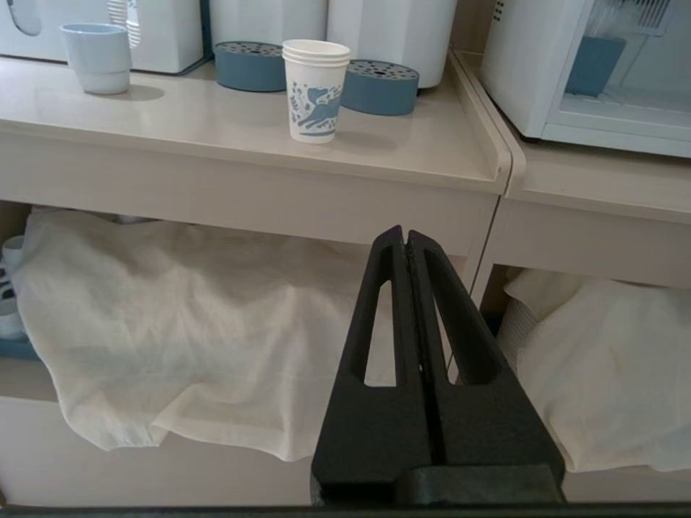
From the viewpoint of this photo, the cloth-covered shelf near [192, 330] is 79.8cm away.
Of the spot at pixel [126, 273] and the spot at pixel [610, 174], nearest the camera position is the spot at pixel [610, 174].
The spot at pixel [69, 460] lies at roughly 89.5cm from the camera.
